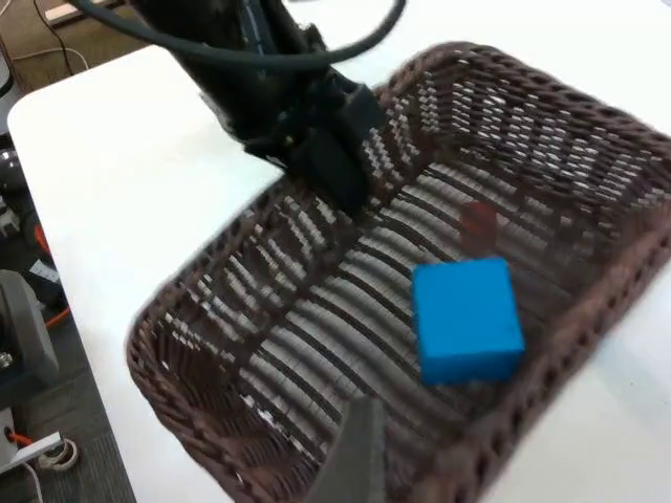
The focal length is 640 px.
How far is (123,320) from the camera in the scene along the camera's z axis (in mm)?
539

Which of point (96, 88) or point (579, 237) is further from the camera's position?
point (96, 88)

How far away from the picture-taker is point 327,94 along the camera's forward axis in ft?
1.082

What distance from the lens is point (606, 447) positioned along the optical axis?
0.446m

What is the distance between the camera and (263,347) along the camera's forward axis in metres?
0.487

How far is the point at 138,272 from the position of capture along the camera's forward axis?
567 millimetres

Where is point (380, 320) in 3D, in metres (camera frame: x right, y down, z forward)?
(0.035, 0.039, 0.490)

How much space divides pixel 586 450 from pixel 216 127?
1.522ft

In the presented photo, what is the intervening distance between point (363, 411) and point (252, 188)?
1.713 ft

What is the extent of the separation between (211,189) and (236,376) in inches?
8.70

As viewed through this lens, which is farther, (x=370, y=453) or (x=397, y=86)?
(x=397, y=86)

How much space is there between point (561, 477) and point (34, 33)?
2.560m

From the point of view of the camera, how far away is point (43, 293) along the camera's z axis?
1514mm

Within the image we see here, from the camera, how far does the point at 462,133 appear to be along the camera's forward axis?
1.805 feet

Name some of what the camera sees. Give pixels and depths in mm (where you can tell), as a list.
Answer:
- blue block (467,320)
- weave (481,220): 529 mm

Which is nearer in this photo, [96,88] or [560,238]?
[560,238]

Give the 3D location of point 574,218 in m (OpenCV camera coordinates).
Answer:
(0.189, -0.041, 0.508)

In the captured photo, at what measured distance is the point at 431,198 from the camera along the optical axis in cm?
55.0
